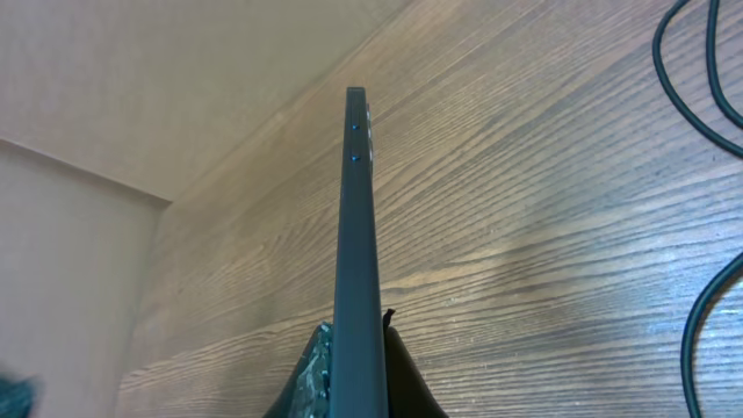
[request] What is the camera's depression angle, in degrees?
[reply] 42°
